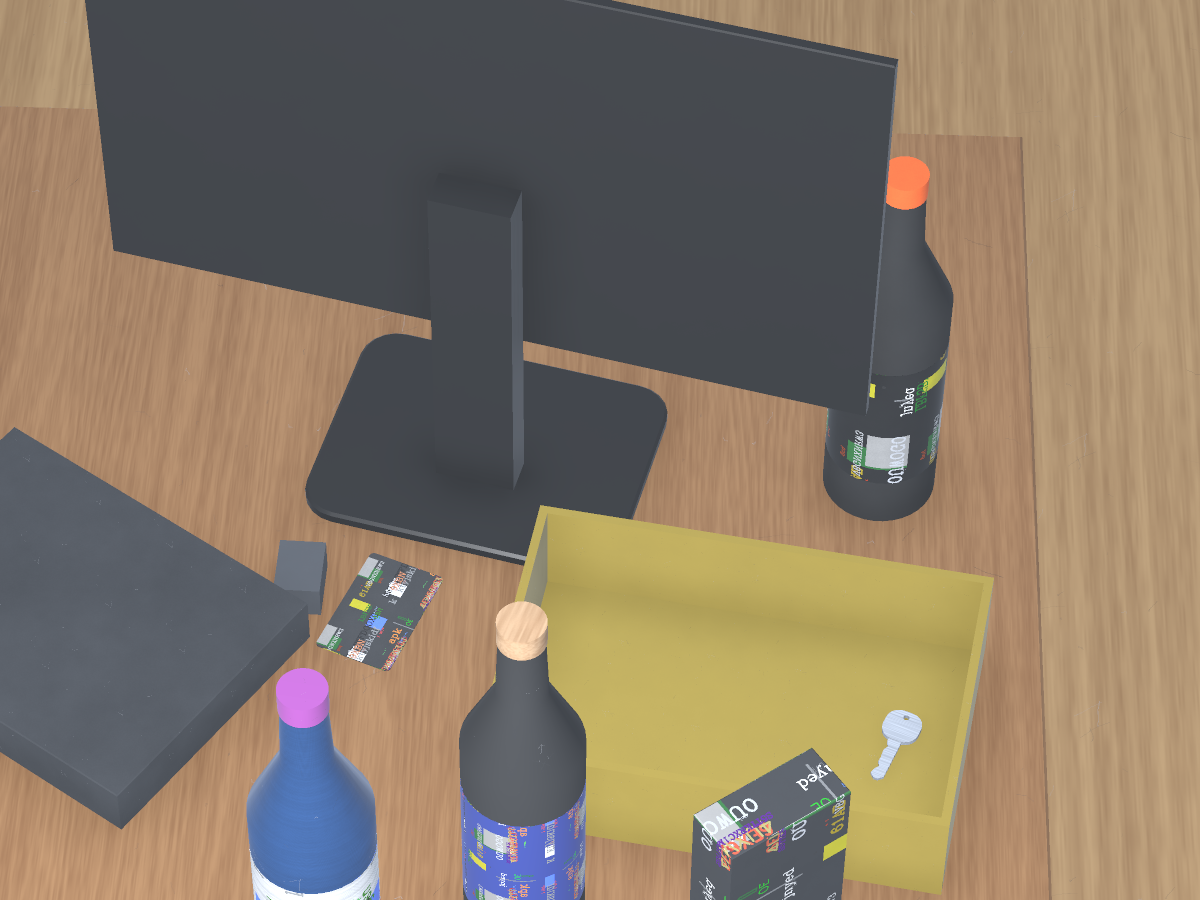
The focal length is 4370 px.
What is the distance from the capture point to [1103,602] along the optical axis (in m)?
3.920

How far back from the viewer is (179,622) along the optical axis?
2849 millimetres

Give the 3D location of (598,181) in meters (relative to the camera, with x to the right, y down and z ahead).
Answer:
(-0.001, -0.168, 2.742)

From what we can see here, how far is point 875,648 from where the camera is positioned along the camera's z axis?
9.460 ft

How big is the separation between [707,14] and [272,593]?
165.3 centimetres

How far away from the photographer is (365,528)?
294.5cm

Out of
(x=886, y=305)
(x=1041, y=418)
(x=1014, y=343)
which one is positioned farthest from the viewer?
(x=1041, y=418)

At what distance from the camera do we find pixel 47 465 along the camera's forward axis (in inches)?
115.46

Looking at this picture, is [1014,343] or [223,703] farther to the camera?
[1014,343]

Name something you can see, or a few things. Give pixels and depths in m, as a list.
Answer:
- bottle [311,807]: 2.535 m

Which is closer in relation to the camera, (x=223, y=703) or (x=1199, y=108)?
(x=223, y=703)

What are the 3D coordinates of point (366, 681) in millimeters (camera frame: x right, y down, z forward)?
(-153, 152, 2866)

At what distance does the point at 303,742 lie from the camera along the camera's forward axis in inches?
98.49

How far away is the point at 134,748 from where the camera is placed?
2784 mm

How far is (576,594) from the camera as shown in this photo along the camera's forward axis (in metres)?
2.910

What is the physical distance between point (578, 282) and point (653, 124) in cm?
16.7

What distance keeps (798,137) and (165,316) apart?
1.959ft

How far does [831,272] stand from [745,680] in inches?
11.54
